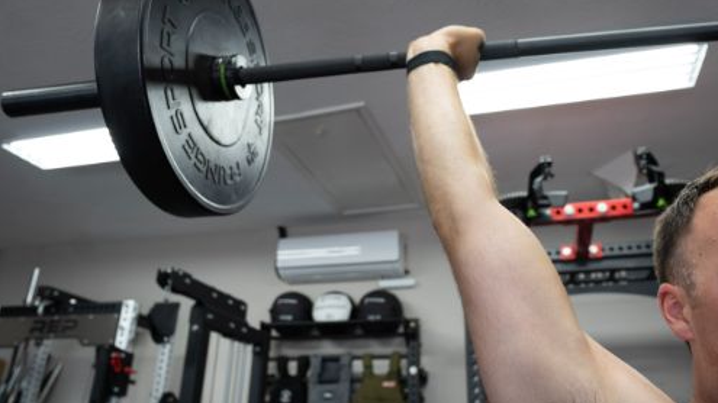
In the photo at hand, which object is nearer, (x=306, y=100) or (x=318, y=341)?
(x=306, y=100)

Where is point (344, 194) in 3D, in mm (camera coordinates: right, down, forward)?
(-82, -45, 3571)

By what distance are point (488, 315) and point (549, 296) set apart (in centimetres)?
8

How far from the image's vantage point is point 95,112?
2.76 metres

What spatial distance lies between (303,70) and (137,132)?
298 millimetres

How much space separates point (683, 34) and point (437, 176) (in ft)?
1.60

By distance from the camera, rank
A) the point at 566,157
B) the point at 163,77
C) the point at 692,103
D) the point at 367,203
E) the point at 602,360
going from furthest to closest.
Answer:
the point at 367,203
the point at 566,157
the point at 692,103
the point at 163,77
the point at 602,360

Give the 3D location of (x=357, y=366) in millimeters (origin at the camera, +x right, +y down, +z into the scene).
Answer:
(0, 989, 3635)

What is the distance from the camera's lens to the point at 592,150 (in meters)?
2.93

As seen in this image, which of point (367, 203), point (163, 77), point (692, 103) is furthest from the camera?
point (367, 203)

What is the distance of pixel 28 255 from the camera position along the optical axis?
4.91 meters

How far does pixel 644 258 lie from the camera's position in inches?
102

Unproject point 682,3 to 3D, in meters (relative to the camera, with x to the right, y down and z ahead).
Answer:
(1.08, -0.66, 1.85)

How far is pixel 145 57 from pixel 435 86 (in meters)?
0.41

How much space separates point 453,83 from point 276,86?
5.37 feet

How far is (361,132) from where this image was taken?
280 centimetres

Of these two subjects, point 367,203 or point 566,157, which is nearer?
point 566,157

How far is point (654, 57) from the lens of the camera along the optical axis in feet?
7.05

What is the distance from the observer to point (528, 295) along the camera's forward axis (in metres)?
0.69

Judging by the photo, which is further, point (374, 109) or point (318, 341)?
point (318, 341)

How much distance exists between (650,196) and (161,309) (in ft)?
8.62

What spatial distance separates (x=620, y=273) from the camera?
2660mm

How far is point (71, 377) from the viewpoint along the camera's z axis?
4.29m
